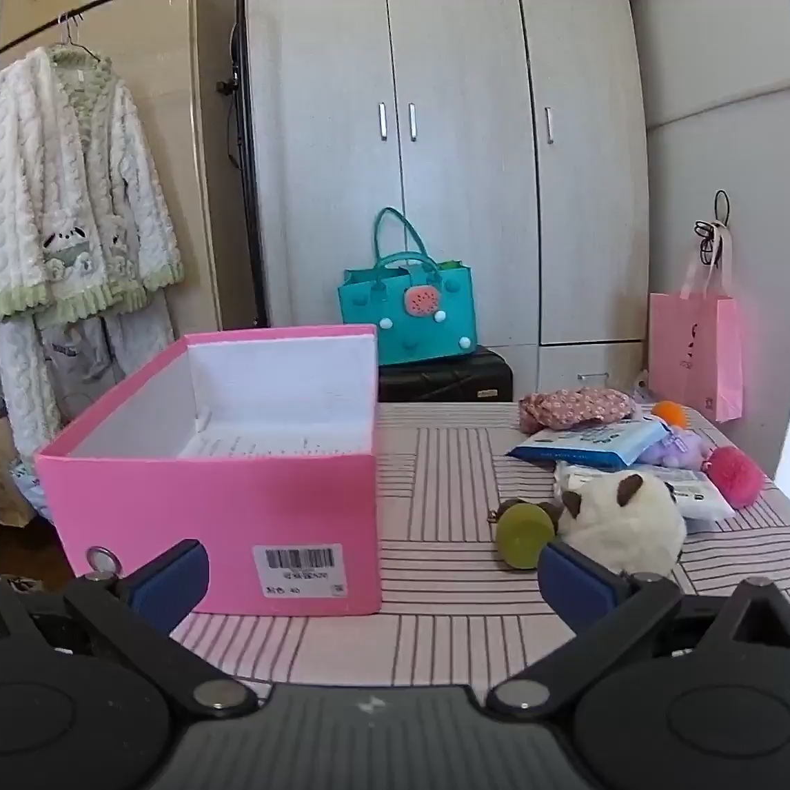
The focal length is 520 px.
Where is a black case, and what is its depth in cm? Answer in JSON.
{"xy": [482, 374], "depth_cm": 112.1}
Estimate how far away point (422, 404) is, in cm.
59.4
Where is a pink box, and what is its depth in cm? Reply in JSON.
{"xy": [294, 483], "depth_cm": 25.2}
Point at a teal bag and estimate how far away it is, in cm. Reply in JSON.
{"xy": [420, 309], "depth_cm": 107.3}
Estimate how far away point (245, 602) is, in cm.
28.7
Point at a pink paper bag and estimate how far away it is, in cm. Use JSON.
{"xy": [696, 371], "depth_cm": 95.7}
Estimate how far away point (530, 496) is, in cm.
40.3
